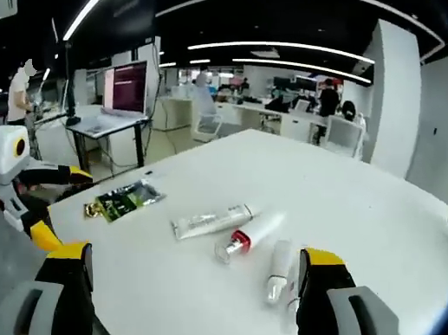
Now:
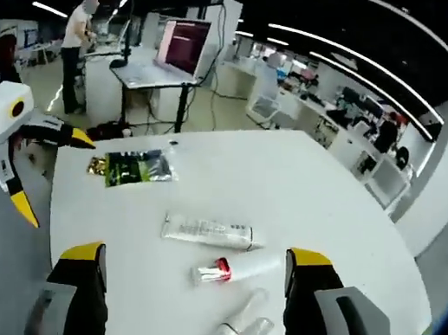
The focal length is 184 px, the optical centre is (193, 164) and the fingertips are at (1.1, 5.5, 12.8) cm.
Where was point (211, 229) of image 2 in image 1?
[215, 217]
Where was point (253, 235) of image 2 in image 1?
[249, 209]
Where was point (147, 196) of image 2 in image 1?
[148, 216]
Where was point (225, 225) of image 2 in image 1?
[224, 211]
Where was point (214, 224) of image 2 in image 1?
[215, 214]
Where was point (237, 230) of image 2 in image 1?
[235, 210]
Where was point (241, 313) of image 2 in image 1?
[275, 264]
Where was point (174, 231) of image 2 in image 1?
[185, 231]
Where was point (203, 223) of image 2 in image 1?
[206, 217]
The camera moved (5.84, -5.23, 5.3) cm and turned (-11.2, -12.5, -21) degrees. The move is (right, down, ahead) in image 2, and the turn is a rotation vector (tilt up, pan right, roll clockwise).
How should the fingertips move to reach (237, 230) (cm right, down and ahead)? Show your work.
Match in image 1: (235, 210)
Lens distortion: too large to triangulate
Depth by eye: about 29.8 cm
Right of the camera: about 7.6 cm
Down from the camera: about 11.4 cm
From the fingertips = (right, down, depth) - fingertips = (7.6, 11.4, 29.8) - (1.1, 5.5, 12.8) = (6.5, 5.9, 17.0) cm
If I closed now, would that point be between the fingertips? no
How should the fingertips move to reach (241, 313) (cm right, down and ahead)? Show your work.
Match in image 1: (275, 264)
Lens distortion: too large to triangulate
Depth by eye: about 19.1 cm
Right of the camera: about 6.8 cm
Down from the camera: about 21.2 cm
From the fingertips = (right, down, depth) - fingertips = (6.8, 21.2, 19.1) - (1.1, 5.5, 12.8) = (5.7, 15.7, 6.3) cm
If I closed now, would that point be between the fingertips? no
